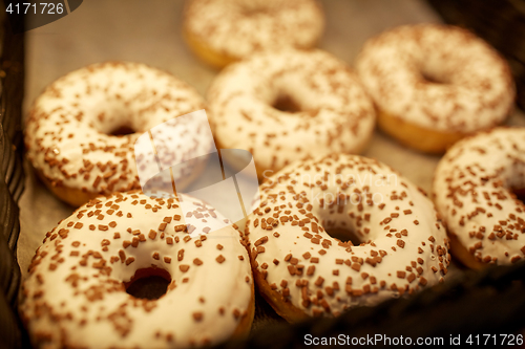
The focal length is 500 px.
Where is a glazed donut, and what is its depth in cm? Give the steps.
Location: (331, 259)
Opposite edges: (245, 242), (444, 232)
Size in the image = √((444 - 245)² + (242 - 232)²) = 199 px
True size ≈ 8.8 cm
Distance from the camera = focal length · true size / size in the image = 500 · 8.8 / 199 = 22.1 cm
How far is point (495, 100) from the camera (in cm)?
29.7
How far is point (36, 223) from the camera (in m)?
0.24
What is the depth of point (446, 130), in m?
0.29
